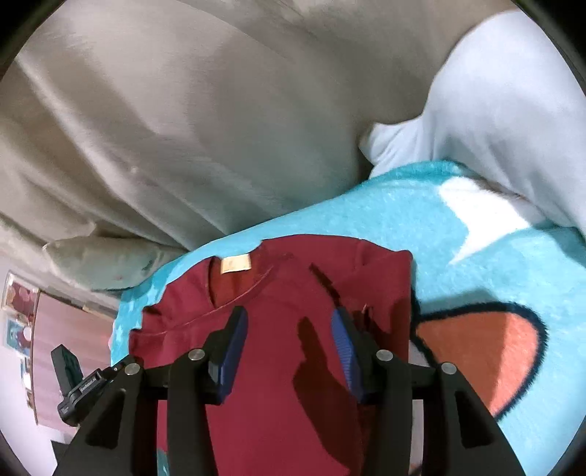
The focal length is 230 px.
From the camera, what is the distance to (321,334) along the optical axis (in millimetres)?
168

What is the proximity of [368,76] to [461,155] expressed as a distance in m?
0.108

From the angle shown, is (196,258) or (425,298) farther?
(196,258)

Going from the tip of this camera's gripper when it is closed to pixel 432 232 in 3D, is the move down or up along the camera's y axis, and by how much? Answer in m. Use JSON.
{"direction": "up", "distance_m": 0.053}

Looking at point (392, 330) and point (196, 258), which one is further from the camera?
point (196, 258)

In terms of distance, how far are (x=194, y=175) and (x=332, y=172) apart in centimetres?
17.1

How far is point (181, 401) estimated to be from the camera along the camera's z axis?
0.166 feet

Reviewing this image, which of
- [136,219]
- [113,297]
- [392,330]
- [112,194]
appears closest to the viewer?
[392,330]

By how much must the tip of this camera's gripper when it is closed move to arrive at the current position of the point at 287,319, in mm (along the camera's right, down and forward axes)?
(-3, 21, 59)

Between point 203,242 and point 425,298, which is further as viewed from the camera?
point 203,242

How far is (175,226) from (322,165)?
272 millimetres

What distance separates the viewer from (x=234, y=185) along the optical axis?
10.94 inches

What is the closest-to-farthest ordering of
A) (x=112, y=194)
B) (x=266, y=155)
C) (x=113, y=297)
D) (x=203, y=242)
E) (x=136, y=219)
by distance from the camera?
(x=266, y=155)
(x=112, y=194)
(x=136, y=219)
(x=203, y=242)
(x=113, y=297)

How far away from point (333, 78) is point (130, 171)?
10.49 inches

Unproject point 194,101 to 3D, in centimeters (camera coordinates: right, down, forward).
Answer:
(-8.8, -13.7, 15.8)

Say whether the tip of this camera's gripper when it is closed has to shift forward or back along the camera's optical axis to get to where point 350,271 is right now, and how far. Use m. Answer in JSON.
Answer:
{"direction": "forward", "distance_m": 0.051}

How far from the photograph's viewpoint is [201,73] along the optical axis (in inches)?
5.19

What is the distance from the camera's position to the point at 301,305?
0.189 meters

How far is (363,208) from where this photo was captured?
208mm

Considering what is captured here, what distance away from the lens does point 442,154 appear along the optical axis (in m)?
0.162

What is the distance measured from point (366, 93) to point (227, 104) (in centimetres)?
13.1

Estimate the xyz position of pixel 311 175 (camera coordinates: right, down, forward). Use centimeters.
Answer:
(2.6, -9.3, 26.0)

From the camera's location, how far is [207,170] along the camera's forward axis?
0.246 m

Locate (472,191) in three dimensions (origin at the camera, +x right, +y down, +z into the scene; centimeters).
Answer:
(15.8, -5.3, 14.2)

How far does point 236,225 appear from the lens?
14.14 inches

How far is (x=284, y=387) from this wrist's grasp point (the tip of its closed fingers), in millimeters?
71

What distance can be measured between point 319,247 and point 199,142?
0.167 metres
